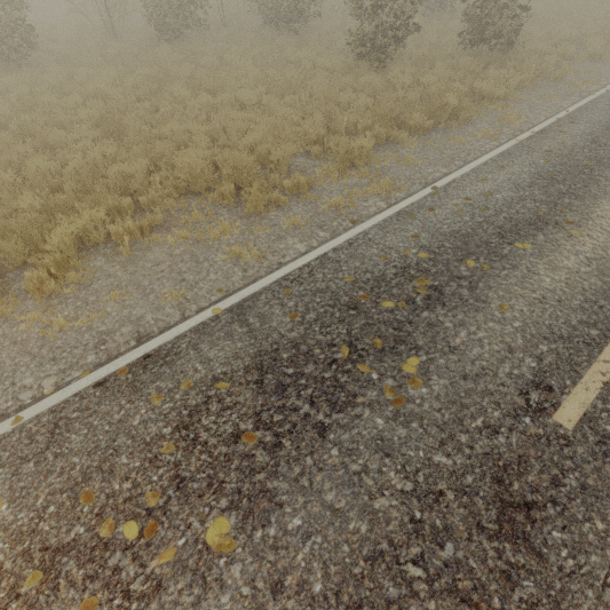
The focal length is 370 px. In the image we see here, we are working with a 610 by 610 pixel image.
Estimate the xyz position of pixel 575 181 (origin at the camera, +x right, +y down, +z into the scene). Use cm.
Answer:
(489, -223, 708)

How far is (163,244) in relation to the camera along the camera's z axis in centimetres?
615

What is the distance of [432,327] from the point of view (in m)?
4.45

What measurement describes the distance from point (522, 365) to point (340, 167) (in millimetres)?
5519

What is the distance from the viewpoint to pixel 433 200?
677 centimetres

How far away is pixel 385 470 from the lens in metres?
3.21

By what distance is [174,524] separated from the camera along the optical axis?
9.43 feet

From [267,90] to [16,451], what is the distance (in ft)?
40.6

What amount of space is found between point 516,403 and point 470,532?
1.40 m

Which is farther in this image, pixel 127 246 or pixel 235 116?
pixel 235 116

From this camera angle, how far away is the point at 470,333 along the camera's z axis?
4378 mm

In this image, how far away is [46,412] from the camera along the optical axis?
12.1ft

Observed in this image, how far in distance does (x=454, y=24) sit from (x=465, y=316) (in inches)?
768

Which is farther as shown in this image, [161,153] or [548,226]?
[161,153]

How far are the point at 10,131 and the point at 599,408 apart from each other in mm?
13932

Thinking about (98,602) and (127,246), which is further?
(127,246)

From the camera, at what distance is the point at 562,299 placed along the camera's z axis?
4.79 metres

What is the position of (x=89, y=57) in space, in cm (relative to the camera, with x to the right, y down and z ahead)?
(-903, -1032, 1518)

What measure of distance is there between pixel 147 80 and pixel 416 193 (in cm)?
1077

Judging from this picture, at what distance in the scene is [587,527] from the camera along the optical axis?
2935mm

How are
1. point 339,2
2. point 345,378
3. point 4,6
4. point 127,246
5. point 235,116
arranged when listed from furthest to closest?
1. point 339,2
2. point 4,6
3. point 235,116
4. point 127,246
5. point 345,378

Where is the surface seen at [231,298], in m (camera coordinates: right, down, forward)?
(-1.01, -0.09, 4.97)

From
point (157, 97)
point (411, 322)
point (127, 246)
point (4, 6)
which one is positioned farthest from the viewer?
point (4, 6)
